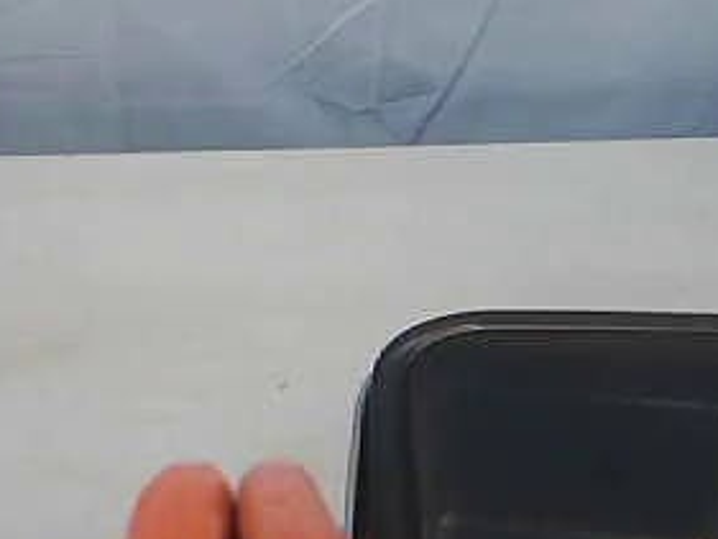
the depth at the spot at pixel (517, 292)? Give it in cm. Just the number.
57.5
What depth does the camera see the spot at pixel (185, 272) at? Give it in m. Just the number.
0.575
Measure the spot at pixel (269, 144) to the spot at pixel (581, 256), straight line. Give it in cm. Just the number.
23.7
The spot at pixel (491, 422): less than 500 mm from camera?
Yes.
